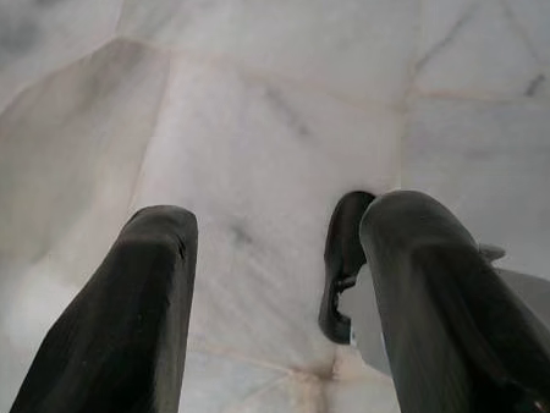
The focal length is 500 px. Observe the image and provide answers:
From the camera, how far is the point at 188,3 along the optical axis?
63.7 cm

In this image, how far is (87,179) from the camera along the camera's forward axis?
0.64 m

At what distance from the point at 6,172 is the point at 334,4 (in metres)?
0.48

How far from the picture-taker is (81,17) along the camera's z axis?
638mm

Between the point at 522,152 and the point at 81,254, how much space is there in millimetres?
580

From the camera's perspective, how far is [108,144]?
0.64 m

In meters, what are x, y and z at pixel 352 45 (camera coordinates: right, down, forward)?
(0.099, -0.206, 0.636)

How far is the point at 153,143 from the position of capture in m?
0.64

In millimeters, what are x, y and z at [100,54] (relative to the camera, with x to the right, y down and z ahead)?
(-230, -201, 638)

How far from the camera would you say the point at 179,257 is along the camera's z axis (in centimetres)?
7.8

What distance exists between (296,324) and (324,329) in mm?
36

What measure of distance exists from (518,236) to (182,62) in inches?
18.97

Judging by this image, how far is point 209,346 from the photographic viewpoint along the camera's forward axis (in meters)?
0.63

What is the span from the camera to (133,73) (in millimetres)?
638

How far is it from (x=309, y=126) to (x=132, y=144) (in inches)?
9.11

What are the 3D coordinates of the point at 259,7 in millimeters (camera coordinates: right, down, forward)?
(-20, -258, 637)

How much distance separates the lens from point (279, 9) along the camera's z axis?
2.089 feet

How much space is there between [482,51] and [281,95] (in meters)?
0.26
